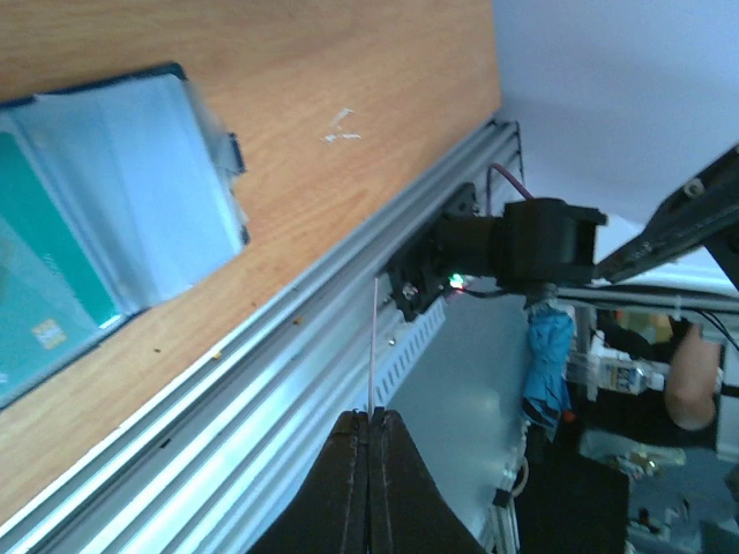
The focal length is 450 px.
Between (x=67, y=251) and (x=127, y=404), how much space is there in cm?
8.3

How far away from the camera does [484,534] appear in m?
0.697

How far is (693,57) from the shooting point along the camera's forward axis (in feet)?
1.738

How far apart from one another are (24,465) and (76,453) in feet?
0.065

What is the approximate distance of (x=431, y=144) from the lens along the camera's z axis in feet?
1.523

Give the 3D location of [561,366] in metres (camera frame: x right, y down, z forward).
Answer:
(0.351, 0.166, 0.805)

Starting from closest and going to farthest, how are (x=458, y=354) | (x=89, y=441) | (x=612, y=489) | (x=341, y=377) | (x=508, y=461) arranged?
(x=89, y=441), (x=341, y=377), (x=458, y=354), (x=508, y=461), (x=612, y=489)

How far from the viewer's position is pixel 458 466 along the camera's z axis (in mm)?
588

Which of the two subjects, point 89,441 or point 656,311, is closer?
point 89,441

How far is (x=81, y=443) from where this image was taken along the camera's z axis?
205 millimetres

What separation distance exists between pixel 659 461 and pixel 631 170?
3.114m

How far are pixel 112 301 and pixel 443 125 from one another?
38.7 cm

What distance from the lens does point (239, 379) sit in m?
0.282

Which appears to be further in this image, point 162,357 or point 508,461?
point 508,461

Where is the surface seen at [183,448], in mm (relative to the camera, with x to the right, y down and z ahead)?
(-102, 98, 252)

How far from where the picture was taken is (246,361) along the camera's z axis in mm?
286

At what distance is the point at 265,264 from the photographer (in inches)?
11.44

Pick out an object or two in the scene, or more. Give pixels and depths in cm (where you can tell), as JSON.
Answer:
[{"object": "aluminium rail", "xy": [265, 381], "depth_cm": 29.8}, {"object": "card", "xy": [372, 346]}]
